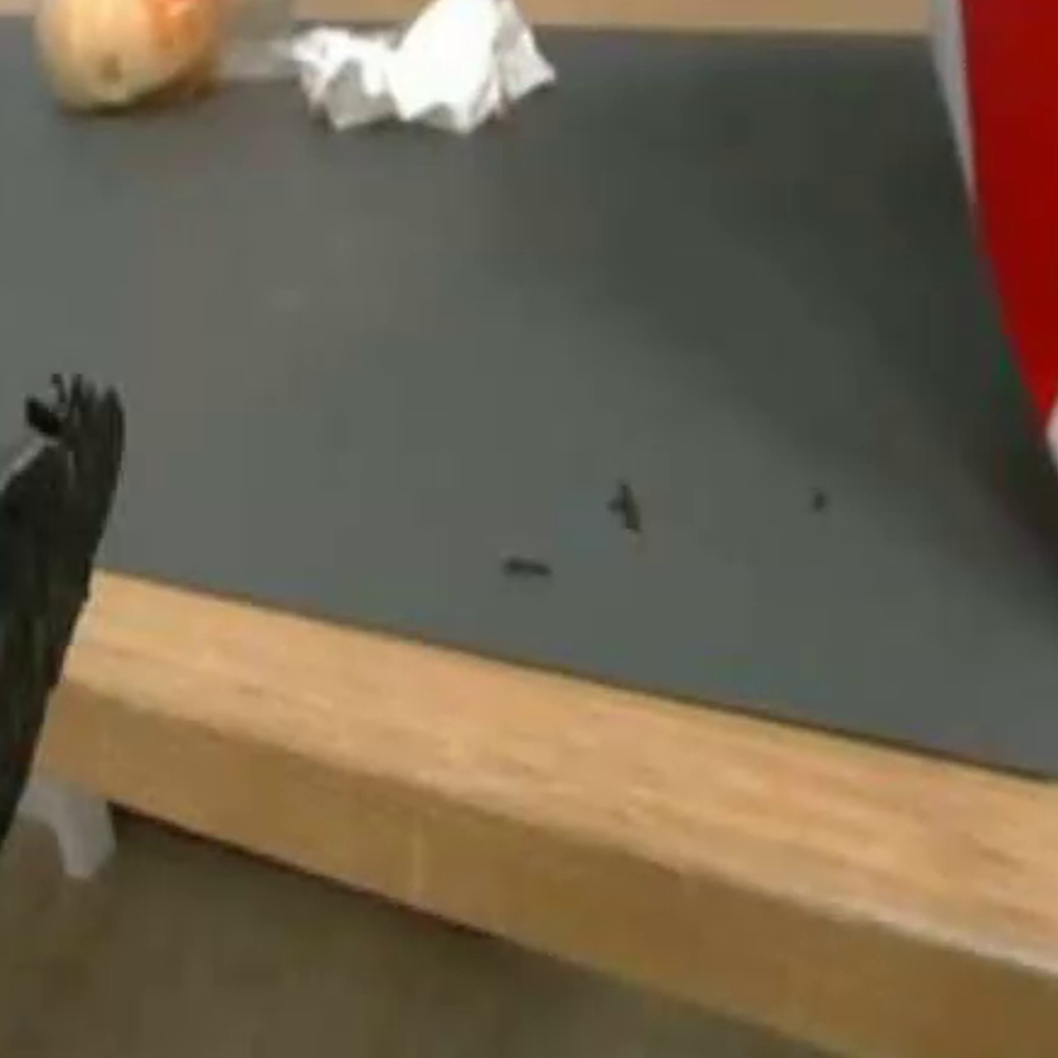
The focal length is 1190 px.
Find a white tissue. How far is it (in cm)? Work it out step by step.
Location: (462, 64)
Edges: (312, 106), (531, 34)
Size in the image = √((531 − 312)² + (106 − 34)²) = 231 px
Actual size ≈ 9.8 cm
Depth = focal length × actual size / size in the image = 1190 × 9.8 / 231 = 50.5 cm
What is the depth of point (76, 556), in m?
0.117
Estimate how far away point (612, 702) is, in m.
0.230
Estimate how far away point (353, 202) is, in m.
0.422
